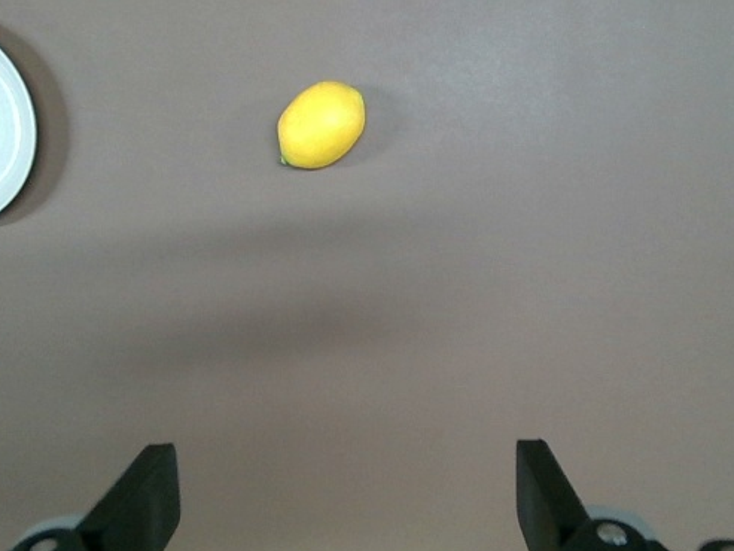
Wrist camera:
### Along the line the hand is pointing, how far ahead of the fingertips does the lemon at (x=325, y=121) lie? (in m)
Approx. 0.328 meters.

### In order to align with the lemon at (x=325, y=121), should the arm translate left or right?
Easy: left.

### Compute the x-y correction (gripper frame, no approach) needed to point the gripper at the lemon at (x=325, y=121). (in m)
Move 0.036 meters to the left and 0.120 meters up.

